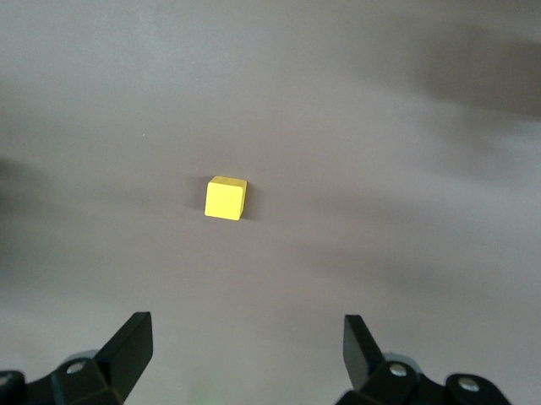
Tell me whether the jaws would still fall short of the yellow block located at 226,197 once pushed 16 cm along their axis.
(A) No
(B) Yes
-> B
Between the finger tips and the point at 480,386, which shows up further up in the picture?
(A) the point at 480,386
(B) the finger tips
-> B
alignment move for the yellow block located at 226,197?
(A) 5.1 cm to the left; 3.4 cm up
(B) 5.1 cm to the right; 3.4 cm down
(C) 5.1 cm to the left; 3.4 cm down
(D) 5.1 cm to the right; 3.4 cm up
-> A
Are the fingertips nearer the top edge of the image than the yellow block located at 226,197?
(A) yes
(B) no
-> B
